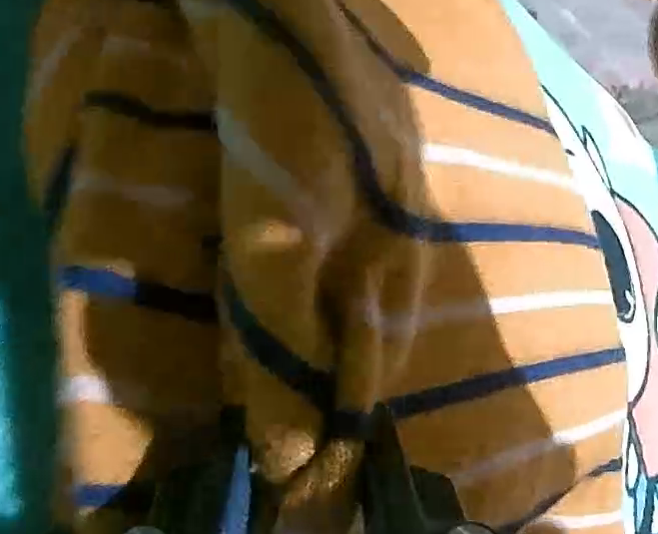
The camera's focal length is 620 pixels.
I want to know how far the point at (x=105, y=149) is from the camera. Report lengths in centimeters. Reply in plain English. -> From the viewpoint of this photo, the point at (x=105, y=149) is 11.4cm away.
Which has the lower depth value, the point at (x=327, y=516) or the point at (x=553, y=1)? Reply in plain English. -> Of the two, the point at (x=327, y=516) and the point at (x=553, y=1), the one nearest the camera is the point at (x=327, y=516).
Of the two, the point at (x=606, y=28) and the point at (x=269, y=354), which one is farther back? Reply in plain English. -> Of the point at (x=606, y=28) and the point at (x=269, y=354), the one with the larger depth is the point at (x=606, y=28).
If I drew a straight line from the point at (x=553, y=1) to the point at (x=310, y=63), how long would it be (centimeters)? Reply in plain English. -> The direct distance between the point at (x=553, y=1) and the point at (x=310, y=63) works out to 43.6cm.
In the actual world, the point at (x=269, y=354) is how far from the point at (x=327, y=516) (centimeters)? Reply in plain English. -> The point at (x=269, y=354) and the point at (x=327, y=516) sit about 3.1cm from each other.
